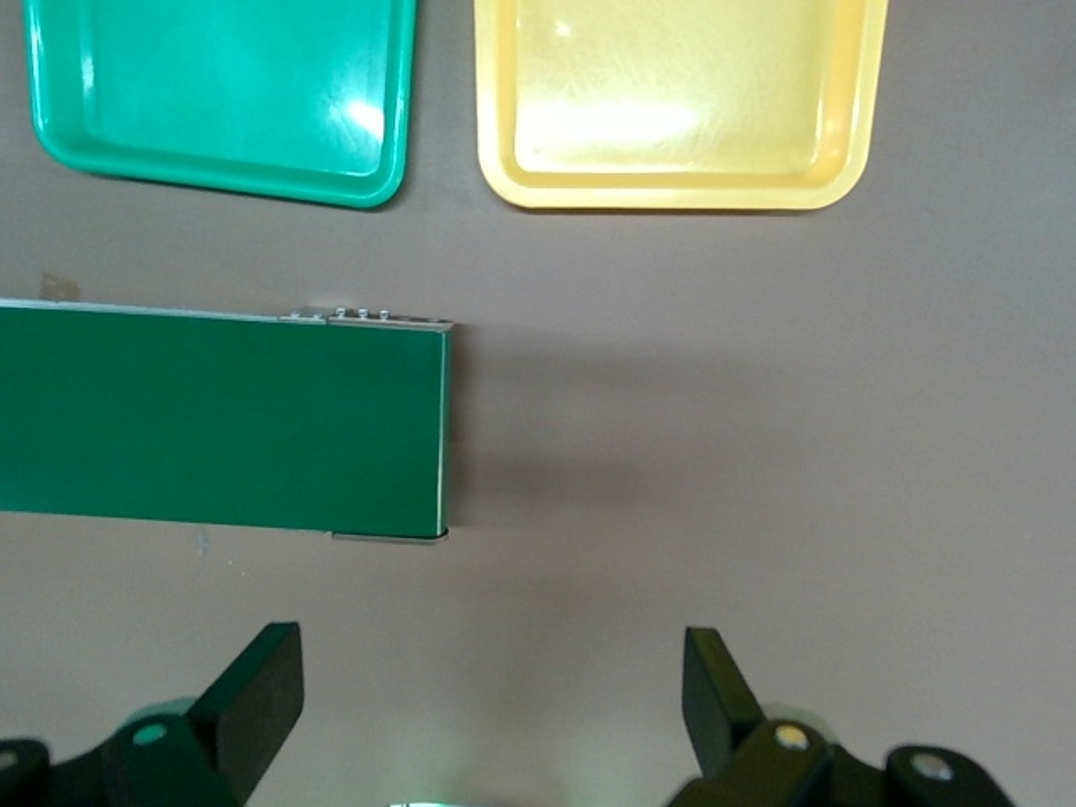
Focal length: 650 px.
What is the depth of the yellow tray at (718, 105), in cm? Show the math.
True size ≈ 26.5 cm
Opposite edges: (478, 104), (873, 104)
Size in the image = 873 − 478 = 395 px
Distance from the camera = focal length × true size ÷ size in the image = 650 × 26.5 ÷ 395 = 43.6 cm
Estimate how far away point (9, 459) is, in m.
0.449
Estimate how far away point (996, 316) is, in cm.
49.1
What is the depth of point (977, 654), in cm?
56.6
